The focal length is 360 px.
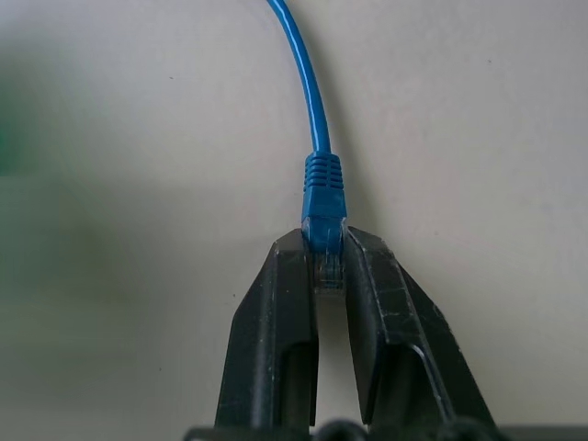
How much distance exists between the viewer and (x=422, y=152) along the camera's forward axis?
4.64 inches

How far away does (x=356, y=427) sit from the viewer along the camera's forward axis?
0.06 metres

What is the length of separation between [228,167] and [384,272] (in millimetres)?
62

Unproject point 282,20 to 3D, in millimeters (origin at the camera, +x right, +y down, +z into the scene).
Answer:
(-4, -68, 121)

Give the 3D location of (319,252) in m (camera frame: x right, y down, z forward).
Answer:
(0.006, 0.008, 0.091)

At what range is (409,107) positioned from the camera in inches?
4.82

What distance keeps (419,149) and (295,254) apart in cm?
6.5

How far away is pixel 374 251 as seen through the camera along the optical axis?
0.258 feet

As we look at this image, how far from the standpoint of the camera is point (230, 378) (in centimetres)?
6.0

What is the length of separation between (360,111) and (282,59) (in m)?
0.03

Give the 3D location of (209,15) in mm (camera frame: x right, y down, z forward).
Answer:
(-31, -75, 130)

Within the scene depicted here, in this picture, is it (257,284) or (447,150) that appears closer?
(257,284)

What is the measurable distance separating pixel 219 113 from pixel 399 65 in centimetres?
6.5

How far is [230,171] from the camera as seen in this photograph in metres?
0.11

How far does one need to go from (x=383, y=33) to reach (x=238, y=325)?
116 mm

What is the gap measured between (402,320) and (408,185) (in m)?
0.06

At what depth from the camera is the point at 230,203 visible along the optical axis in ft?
0.36

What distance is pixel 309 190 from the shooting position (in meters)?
0.10

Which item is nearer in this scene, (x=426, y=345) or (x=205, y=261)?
(x=426, y=345)

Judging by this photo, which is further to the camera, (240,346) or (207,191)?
(207,191)

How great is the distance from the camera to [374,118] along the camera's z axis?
121 millimetres
